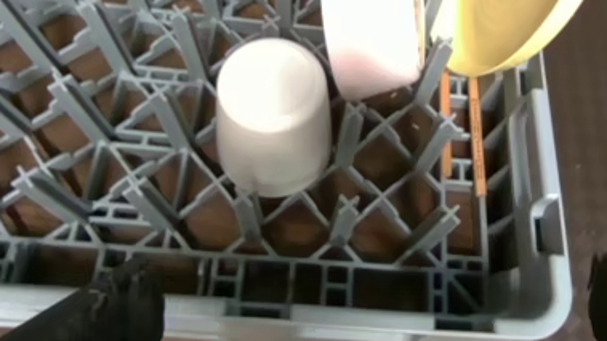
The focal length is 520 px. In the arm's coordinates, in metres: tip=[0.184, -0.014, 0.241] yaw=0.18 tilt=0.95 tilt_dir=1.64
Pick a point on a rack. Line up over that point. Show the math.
Rack: pixel (48, 50)
Spot straight below the gripper: (312, 336)
Gap right in the image ≈ -0.189 m
Gap up in the image ≈ 0.181 m
Image right, in the arm's axes = (cos(yaw), sin(yaw)) = (cos(0.18), sin(0.18)) = (0.984, 0.179)
Image up, in the arm's axes = (-sin(yaw), cos(yaw)) = (-0.179, 0.984)
Move = gap right × image right + gap up × image up = -0.189 × (0.984, 0.179) + 0.181 × (-0.179, 0.984) = (-0.218, 0.144) m
Goal = tip + move = (0.184, -0.014) + (-0.218, 0.144) = (-0.034, 0.130) m
Distance to move = √((-0.218)² + 0.144²) = 0.261 m
Lined up before the move (within 0.02 m)? 0.261 ≥ 0.02, so no
